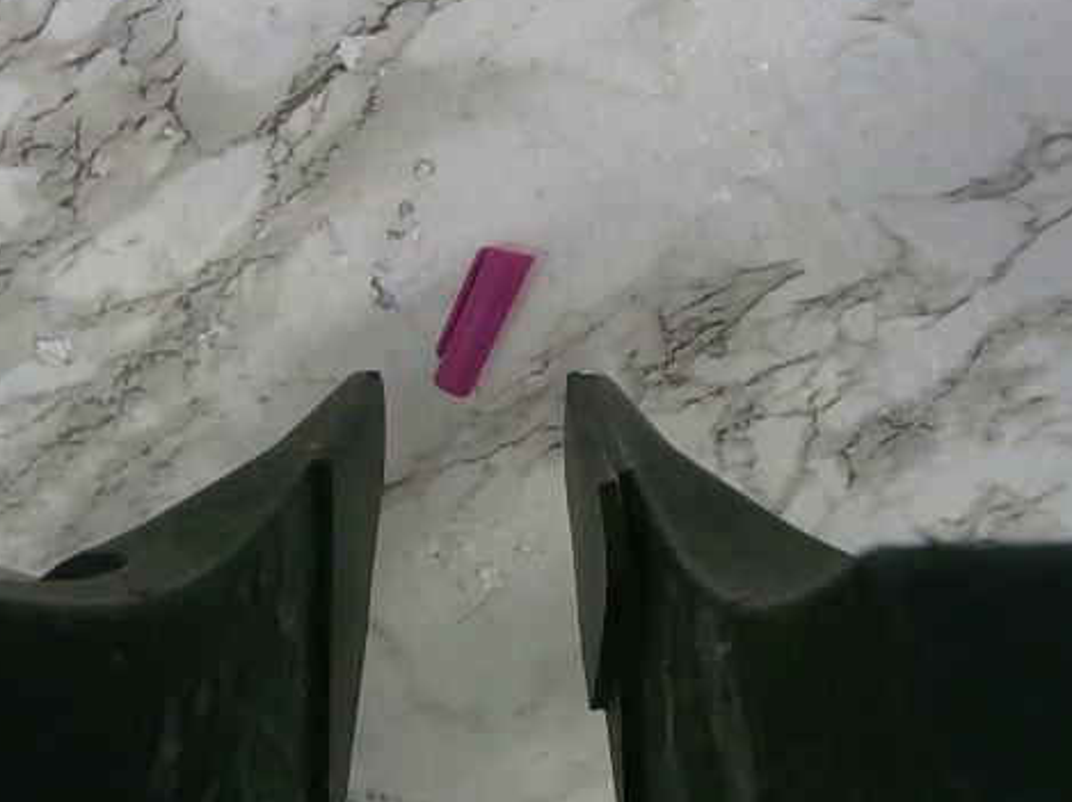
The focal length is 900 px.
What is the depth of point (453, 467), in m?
0.25
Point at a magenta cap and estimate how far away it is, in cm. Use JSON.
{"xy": [499, 270], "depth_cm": 23.4}
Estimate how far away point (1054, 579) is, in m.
0.03
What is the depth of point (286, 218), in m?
0.25
